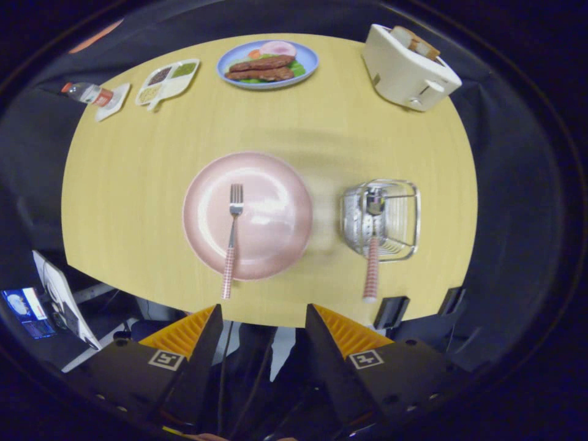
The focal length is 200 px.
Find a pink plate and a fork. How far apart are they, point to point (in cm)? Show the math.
Pink plate: pixel (277, 215), depth: about 28.8 cm
Fork: pixel (233, 242), depth: about 28.7 cm
Gap in the image plane: about 8.0 cm
Depth gap = 28.8 - 28.7 = 0.1 cm
Total distance = sqrt(gap in the image plane^2 + depth gap^2) = sqrt(8.0^2 + 0.1^2) = 8.0 cm
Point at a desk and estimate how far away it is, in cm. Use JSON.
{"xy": [130, 184], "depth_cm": 31.2}
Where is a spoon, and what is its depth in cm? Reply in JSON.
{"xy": [372, 258], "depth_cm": 17.8}
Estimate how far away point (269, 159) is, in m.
0.268
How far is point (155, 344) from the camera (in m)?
0.069
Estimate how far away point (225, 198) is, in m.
0.294
